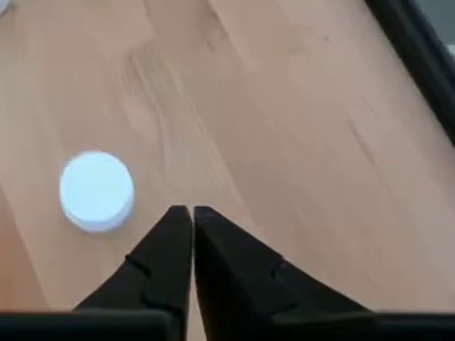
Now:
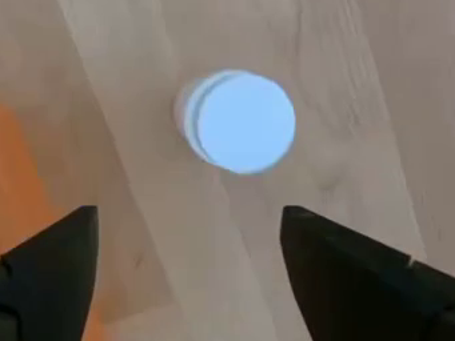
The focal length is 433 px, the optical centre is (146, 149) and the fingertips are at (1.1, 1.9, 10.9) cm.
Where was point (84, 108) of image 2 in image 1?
out of view
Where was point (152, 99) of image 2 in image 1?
[50, 200]
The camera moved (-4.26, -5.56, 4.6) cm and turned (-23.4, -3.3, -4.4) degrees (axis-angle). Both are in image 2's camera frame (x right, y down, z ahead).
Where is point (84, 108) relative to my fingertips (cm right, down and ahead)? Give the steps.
Match in image 1: out of view, so can't triangulate
Depth ≈ 21.1 cm
Right of the camera = (x - centre x) × depth / focal length = (84 - 146) × 21.1 / 433 = -3.0 cm
Down from the camera = (y - centre y) × depth / focal length = (108 - 149) × 21.1 / 433 = -2.0 cm
From the fingertips = (right, down, depth) - fingertips = (-3.0, -2.0, 21.1) - (1.1, 1.9, 10.9) = (-4.1, -3.9, 10.2) cm
Is that point where the fingertips would close? no
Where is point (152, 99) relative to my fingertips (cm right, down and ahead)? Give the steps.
Match in image 1: (50, 200)
Lens distortion: small
With the camera's turn undone = (50, 200) rotated by (23.4, 3.3, 4.4) degrees = (76, 13)
Shift in y = 13 - 99 = -86 px
Pixels from centre = 13 - 149 = -136 px
Depth = (focal length × move down - pixels from centre × move ahead) / shift = (433 × (-5.56) - (-136) × 4.6) / (-86) = (-2407.48 - (-625.6)) / (-86) = -1781.88 / (-86) = 20.7 cm
Right of the camera = (x - centre x) × depth / focal length = (152 - 146) × 20.7 / 433 = 0.3 cm
Down from the camera = (y - centre y) × depth / focal length = (99 - 149) × 20.7 / 433 = -2.4 cm
From the fingertips = (right, down, depth) - fingertips = (0.3, -2.4, 20.7) - (1.1, 1.9, 10.9) = (-0.8, -4.3, 9.8) cm
Is that point where the fingertips would close? no
